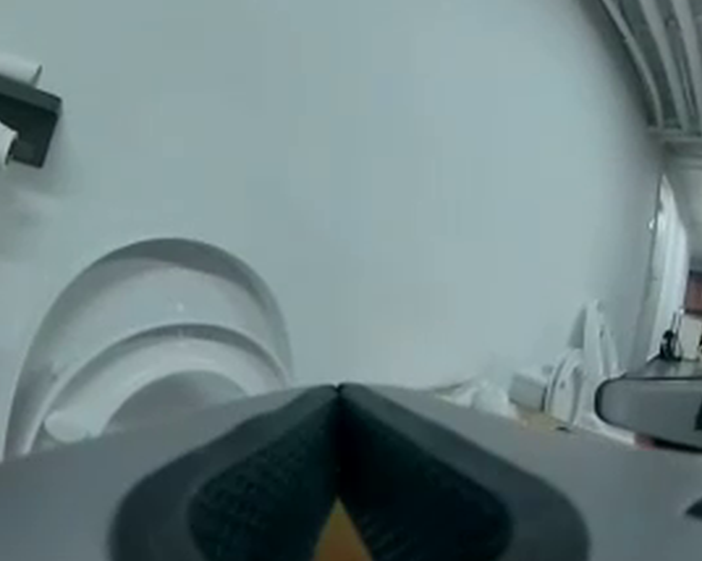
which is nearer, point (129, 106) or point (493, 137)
Point (129, 106)
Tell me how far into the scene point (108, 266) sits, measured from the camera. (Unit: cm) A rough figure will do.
Approximately 40 cm
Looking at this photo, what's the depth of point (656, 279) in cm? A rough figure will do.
Approximately 342 cm
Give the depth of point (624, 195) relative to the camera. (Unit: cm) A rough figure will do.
Approximately 228 cm
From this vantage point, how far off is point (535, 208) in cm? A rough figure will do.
Approximately 141 cm
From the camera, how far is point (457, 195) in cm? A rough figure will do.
Approximately 108 cm
